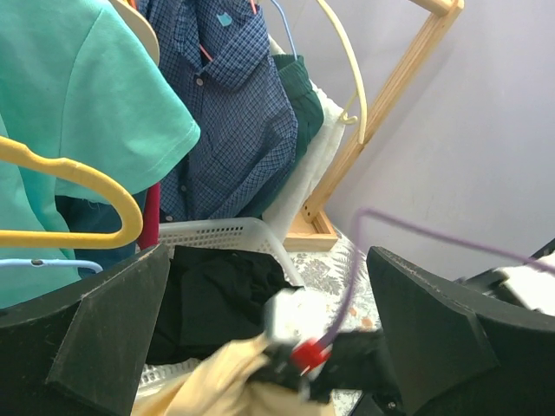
<question>how far is point [382, 263] from point [391, 280] in real life
In millimeters, please.</question>
<answer>11 millimeters</answer>
<question>whether the teal t-shirt seen at [78, 96] is farther from the viewer than point [382, 263]</question>
<answer>yes</answer>
<question>Point [454, 132] vs point [273, 195], which is nearer the lens?</question>
<answer>point [273, 195]</answer>
<question>Please tell me the depth of point [364, 383] as seen from the camera. In millimeters, please.</question>
<answer>305 millimeters</answer>
<question>Depth reading at point [391, 280], in millimeters?</question>
<answer>120 millimeters</answer>
